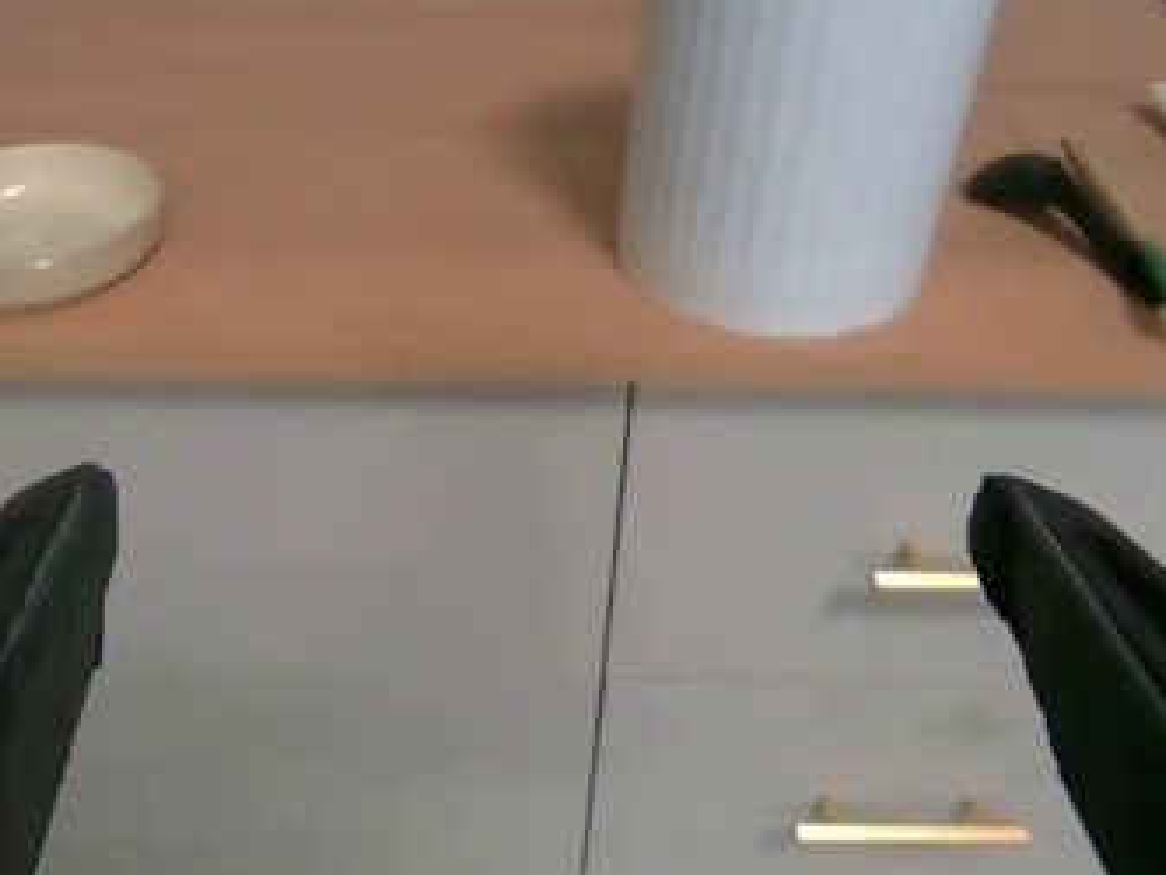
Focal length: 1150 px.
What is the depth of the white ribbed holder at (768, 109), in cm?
44.7
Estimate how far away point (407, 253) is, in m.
0.534
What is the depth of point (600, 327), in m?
0.487
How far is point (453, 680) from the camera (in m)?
0.647
